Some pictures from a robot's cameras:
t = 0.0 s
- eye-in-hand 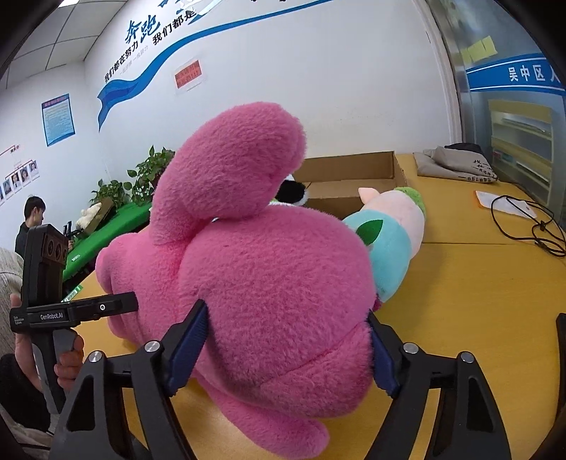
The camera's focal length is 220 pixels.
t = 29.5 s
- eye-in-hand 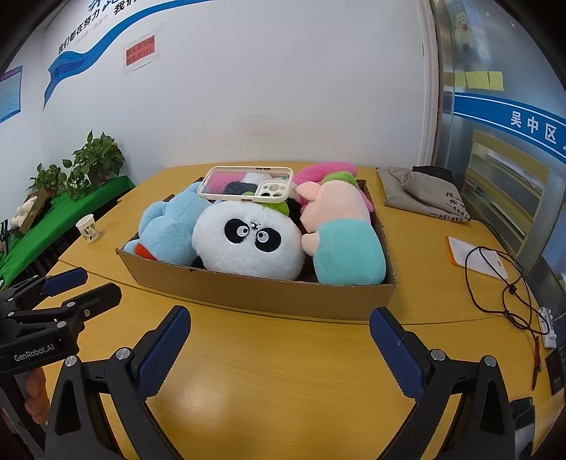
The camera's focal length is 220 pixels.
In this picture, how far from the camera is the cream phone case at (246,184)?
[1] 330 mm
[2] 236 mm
1

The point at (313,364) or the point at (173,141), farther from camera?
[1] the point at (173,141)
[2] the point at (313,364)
1

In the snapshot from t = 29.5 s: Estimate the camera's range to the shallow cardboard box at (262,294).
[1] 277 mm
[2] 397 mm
1

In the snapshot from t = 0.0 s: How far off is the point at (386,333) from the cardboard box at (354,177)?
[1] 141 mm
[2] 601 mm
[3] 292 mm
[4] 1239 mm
2

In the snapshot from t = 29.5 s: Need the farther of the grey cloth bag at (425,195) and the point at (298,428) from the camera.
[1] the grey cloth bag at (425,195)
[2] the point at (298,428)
1

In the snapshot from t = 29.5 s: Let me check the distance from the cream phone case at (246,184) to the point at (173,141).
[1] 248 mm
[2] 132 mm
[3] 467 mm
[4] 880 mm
4

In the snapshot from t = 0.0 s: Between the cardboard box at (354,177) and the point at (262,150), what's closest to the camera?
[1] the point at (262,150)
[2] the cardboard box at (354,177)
1

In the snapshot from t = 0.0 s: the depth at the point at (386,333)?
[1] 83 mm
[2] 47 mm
1

